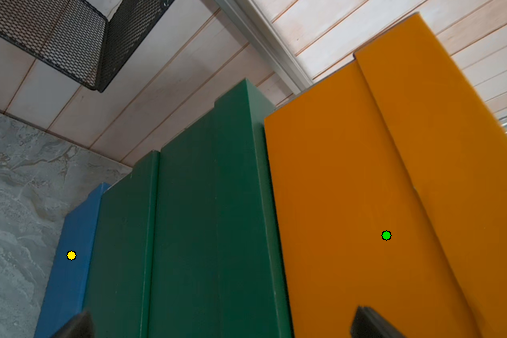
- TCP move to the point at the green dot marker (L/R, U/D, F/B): right 0.08 metres, up 0.00 metres, forward 0.04 metres
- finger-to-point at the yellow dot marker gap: 0.33 metres
